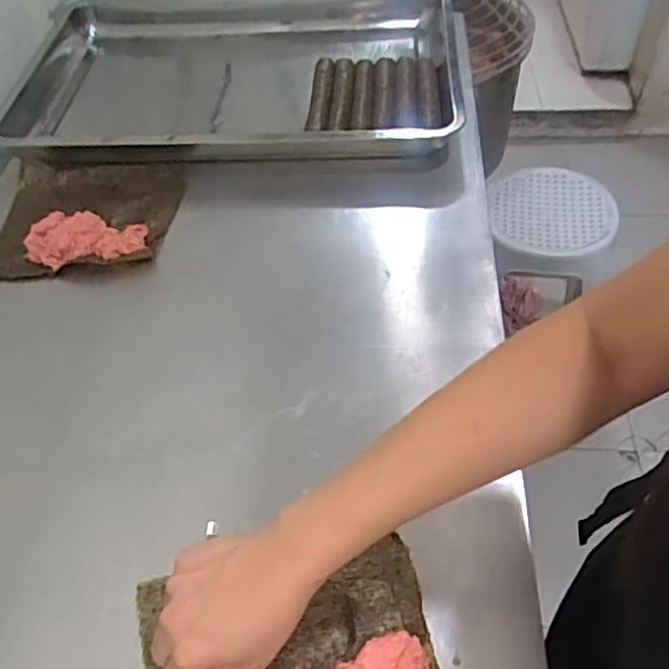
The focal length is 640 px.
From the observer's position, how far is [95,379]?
59.5 cm

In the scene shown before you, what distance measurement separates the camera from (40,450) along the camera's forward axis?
0.56 meters

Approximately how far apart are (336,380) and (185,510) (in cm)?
17.7

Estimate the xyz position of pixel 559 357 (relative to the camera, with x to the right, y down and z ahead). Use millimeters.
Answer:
(120, 12, 341)

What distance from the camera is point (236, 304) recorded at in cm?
65.0

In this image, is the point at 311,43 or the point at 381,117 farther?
the point at 311,43

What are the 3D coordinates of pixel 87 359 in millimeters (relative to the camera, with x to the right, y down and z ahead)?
(-238, 25, 616)

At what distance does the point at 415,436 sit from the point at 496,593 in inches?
6.89

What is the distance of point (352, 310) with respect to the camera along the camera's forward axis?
2.101 feet

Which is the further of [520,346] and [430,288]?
[430,288]

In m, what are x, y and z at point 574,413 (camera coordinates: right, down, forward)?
(0.131, 0.044, 0.349)

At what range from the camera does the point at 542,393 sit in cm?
34.4

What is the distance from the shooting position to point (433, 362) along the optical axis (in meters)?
0.60

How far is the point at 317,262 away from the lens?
686 mm

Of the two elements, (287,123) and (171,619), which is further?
(287,123)

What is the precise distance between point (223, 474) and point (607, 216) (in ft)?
3.32

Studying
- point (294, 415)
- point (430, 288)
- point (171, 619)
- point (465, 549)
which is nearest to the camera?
point (171, 619)

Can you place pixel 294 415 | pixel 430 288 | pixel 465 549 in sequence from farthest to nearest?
1. pixel 430 288
2. pixel 294 415
3. pixel 465 549

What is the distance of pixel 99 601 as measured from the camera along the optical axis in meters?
0.47

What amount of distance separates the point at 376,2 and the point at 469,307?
0.62 metres

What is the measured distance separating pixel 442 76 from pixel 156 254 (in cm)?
46.5

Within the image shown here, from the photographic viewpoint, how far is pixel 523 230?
1.24 meters

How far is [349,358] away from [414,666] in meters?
0.28
